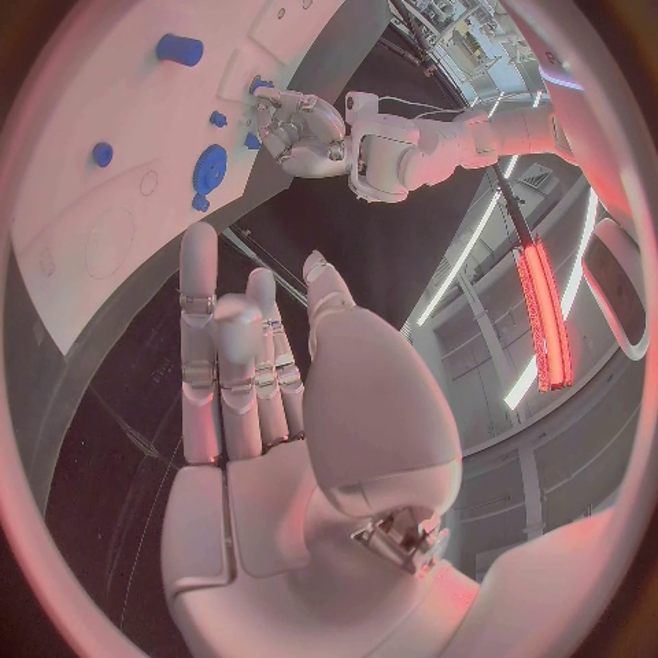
(1) Is point column 396, row 246 further back in the scene than point column 472, row 291?
Options: No | Yes
Solution: No
(2) Between point column 406, row 235 and point column 267, row 162, what's the distance?
Options: 177.5 cm | 100.1 cm
Solution: 100.1 cm
(3) Okay, point column 428, row 224 versus point column 241, row 209: which one's closer to the camera?
Options: point column 241, row 209 | point column 428, row 224
Solution: point column 241, row 209
(4) is point column 267, row 162 nearer to camera compared to point column 278, row 257
Options: No | Yes
Solution: Yes
(5) Let me know the depth of point column 406, row 235.
Options: 26.3 cm | 217.9 cm | 107.7 cm | 53.2 cm
Solution: 107.7 cm
(6) If you stretched a string from point column 472, row 291 straight to point column 396, row 246, how long would it be?
Options: 404.7 cm | 188.6 cm
Solution: 188.6 cm
(7) If you measured straight from point column 278, row 257 to point column 241, row 209 with a ruler, what would you get?
Options: 63.4 cm | 29.3 cm | 6.3 cm | 13.6 cm
Solution: 63.4 cm
